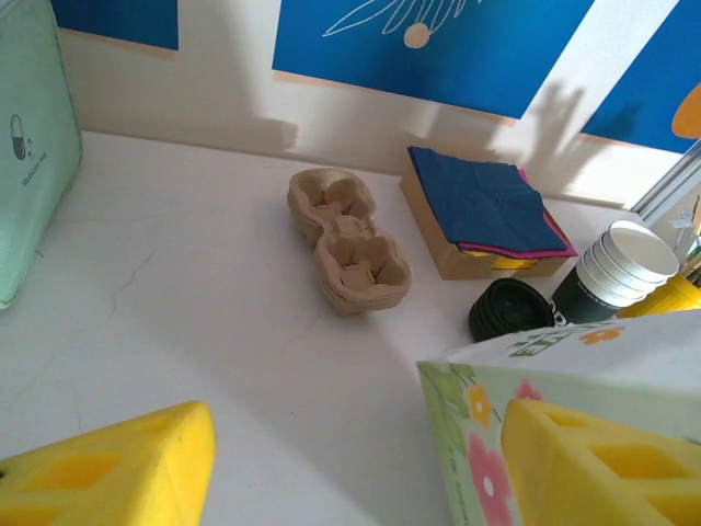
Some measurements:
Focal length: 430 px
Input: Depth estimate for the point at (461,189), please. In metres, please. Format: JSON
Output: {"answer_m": 0.644}
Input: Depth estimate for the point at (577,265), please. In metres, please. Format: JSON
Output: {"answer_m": 0.553}
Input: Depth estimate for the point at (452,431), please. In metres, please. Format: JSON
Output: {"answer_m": 0.355}
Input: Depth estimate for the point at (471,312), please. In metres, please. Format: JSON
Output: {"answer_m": 0.543}
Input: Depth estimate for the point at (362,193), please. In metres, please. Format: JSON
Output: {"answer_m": 0.577}
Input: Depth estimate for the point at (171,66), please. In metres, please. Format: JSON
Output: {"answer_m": 0.586}
